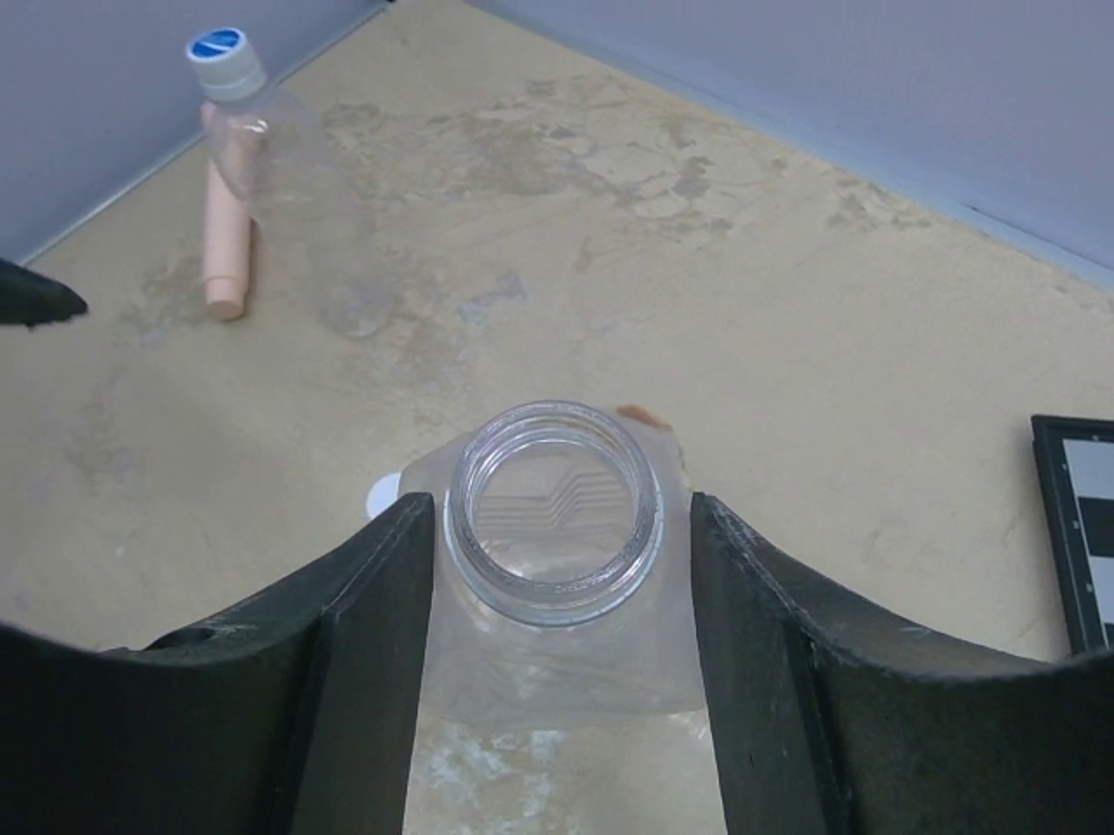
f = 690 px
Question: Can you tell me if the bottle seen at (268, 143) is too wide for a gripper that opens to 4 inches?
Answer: no

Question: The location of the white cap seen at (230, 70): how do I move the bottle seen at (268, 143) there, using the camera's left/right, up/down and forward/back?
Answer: 0.1 inches left, 0.8 inches up, 1.4 inches back

